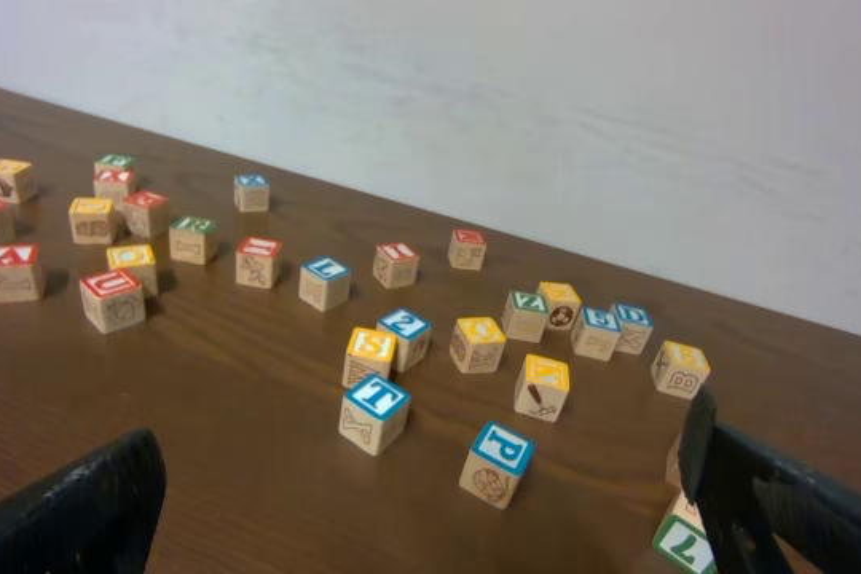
Query: In standard image coordinates, is the x value of the pale block near <681, 369> greater than half the image width?
a) yes
b) no
Result: a)
Query: Which way would you flick the cube near <412, 329>, left or right from the camera's view, to widen its gap to the pale block near <681, 369>?
a) right
b) left
Result: b)
